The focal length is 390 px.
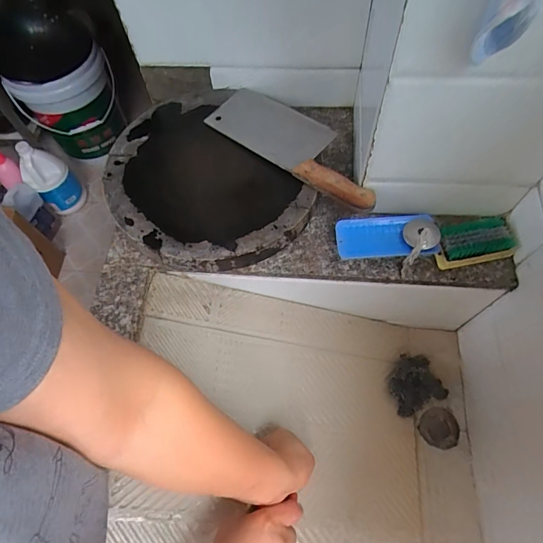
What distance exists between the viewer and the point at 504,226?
1.706 feet

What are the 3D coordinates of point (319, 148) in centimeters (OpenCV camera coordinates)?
(7.2, -18.3, 57.5)

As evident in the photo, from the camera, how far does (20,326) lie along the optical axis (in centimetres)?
18.1

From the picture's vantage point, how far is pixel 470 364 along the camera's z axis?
0.63 m

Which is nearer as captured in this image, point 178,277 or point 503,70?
point 503,70

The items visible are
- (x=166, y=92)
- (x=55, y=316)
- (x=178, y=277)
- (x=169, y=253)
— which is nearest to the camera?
(x=55, y=316)

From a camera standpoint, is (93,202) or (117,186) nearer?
(117,186)

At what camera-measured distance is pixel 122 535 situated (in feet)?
1.41

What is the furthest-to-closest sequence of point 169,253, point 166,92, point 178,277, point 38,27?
point 38,27 > point 166,92 > point 178,277 > point 169,253

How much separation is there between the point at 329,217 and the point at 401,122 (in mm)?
184

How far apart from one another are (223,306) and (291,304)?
114 millimetres

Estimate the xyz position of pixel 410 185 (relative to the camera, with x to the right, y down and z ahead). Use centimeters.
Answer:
(18.3, -11.2, 50.6)

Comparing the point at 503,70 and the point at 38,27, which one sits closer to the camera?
the point at 503,70

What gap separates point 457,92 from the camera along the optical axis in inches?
15.03

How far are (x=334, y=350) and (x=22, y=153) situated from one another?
4.349 ft

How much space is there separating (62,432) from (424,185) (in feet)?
1.55

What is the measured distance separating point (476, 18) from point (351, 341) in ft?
1.50

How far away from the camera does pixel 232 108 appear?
0.64 metres

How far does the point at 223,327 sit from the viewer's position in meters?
0.57

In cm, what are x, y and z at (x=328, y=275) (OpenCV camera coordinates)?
(7.9, 0.6, 53.3)

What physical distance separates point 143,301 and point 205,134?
0.939ft

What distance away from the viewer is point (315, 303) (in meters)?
0.63

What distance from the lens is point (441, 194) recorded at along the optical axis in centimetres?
52.0
